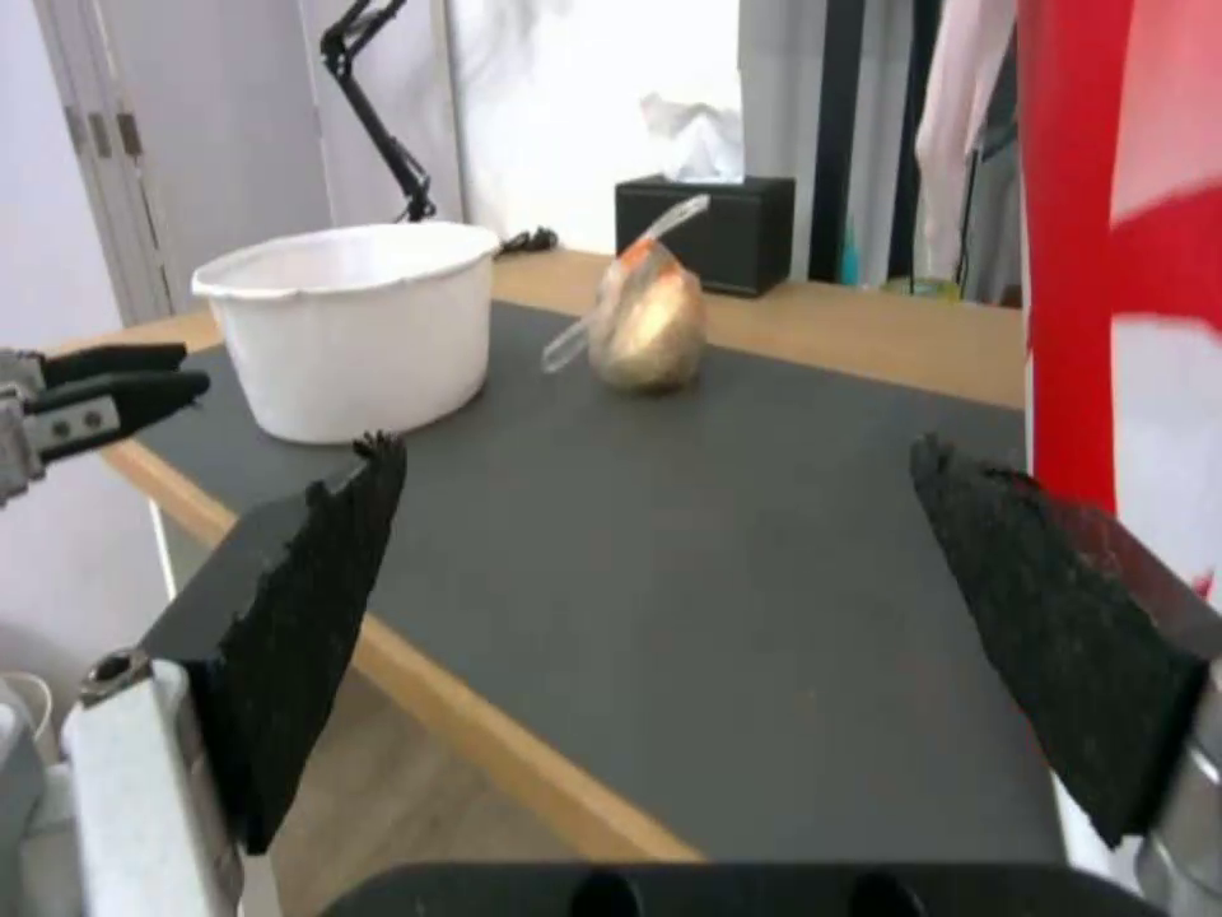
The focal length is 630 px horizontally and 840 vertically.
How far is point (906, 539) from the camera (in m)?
0.368
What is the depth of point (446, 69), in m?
1.065
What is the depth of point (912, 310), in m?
0.711
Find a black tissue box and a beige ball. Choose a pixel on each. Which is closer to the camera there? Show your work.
Black tissue box: at (719, 232), depth ≈ 75.0 cm
Beige ball: at (647, 324), depth ≈ 50.5 cm
Comparison: 50.5 < 75.0
Closer: beige ball
